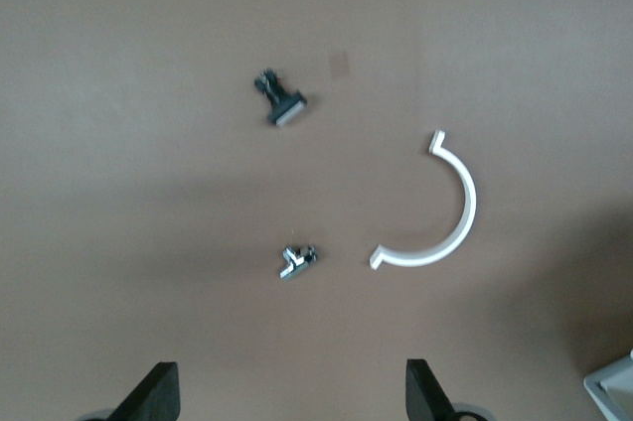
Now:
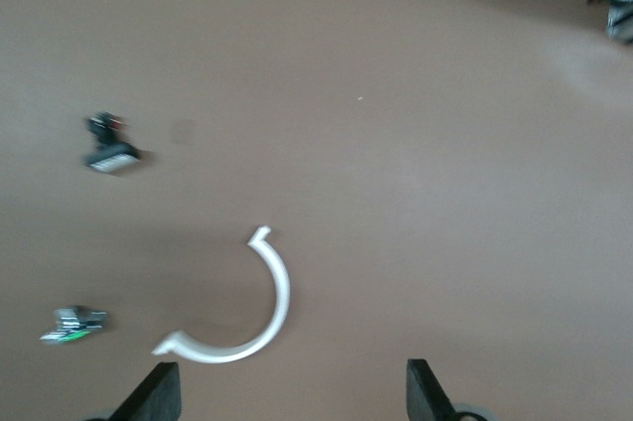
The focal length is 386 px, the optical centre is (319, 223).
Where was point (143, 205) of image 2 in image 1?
[322, 144]
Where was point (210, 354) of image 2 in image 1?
[415, 258]
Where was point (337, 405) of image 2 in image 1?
[537, 277]
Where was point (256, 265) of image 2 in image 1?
[437, 170]
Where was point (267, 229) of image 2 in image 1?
[443, 134]
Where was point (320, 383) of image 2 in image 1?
[518, 261]
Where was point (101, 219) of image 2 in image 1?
[290, 168]
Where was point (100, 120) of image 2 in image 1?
[266, 78]
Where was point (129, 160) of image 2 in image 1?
[301, 107]
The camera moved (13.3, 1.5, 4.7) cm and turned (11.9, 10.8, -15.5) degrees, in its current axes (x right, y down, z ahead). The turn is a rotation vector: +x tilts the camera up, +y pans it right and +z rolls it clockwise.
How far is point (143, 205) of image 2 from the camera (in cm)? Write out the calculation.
Same point in image 1: (322, 144)
Lens distortion: small
With the camera's turn undone = (322, 144) rotated by (-11.9, -10.8, 15.5) degrees = (260, 218)
Parallax in x = 260 − 143 = 117 px
Pixels from centre = 260 − 319 = -59 px
Depth = (focal length × move right − pixels from centre × move ahead) / parallax = (386 × 13.3 − (-59) × 4.7) / 117 = (5133.8 − (-277.3)) / 117 = 5411.1 / 117 = 46.2 cm
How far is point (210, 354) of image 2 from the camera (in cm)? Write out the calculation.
Same point in image 1: (415, 258)
Lens distortion: small
With the camera's turn undone = (415, 258) rotated by (-11.9, -10.8, 15.5) degrees = (320, 354)
Parallax in x = 320 − 210 = 110 px
Pixels from centre = 320 − 319 = 1 px
Depth = (focal length × move right − pixels from centre × move ahead) / parallax = (386 × 13.3 − 1 × 4.7) / 110 = (5133.8 − 4.7) / 110 = 5129.1 / 110 = 46.6 cm
